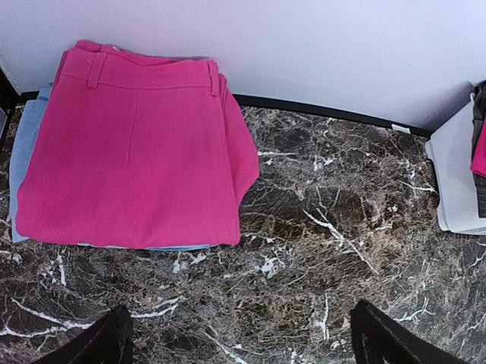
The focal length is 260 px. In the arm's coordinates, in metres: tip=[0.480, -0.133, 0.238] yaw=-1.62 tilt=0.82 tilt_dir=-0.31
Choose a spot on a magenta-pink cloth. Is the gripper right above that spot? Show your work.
Magenta-pink cloth: pixel (144, 162)
Going straight down, the gripper lands at: (192, 292)
Offset right in the picture ≈ -0.063 m
Offset up in the picture ≈ 0.133 m
Picture right, in the arm's axes = (cos(yaw), sin(yaw)) = (cos(-1.62), sin(-1.62)) = (-0.049, -0.999)
Picture up, in the arm's axes = (-sin(yaw), cos(yaw)) = (0.999, -0.049)
Move = offset right · picture right + offset up · picture up = -0.063 · (-0.049, -0.999) + 0.133 · (0.999, -0.049) = (0.136, 0.056) m
New position = tip + move = (0.480, -0.133) + (0.136, 0.056) = (0.616, -0.077) m
Distance to move = √(0.136² + 0.056²) = 0.147 m
Lined up (within 0.02 m)? 0.147 ≥ 0.02, so no
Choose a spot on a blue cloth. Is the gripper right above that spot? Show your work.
Blue cloth: pixel (34, 110)
Going straight down, the gripper lands at: (192, 292)
Offset right in the picture ≈ -0.235 m
Offset up in the picture ≈ 0.206 m
Picture right, in the arm's axes = (cos(yaw), sin(yaw)) = (cos(-1.62), sin(-1.62)) = (-0.049, -0.999)
Picture up, in the arm's axes = (-sin(yaw), cos(yaw)) = (0.999, -0.049)
Move = offset right · picture right + offset up · picture up = -0.235 · (-0.049, -0.999) + 0.206 · (0.999, -0.049) = (0.217, 0.225) m
New position = tip + move = (0.480, -0.133) + (0.217, 0.225) = (0.697, 0.092) m
Distance to move = √(0.217² + 0.225²) = 0.313 m
Lined up (within 0.02 m)? 0.313 ≥ 0.02, so no
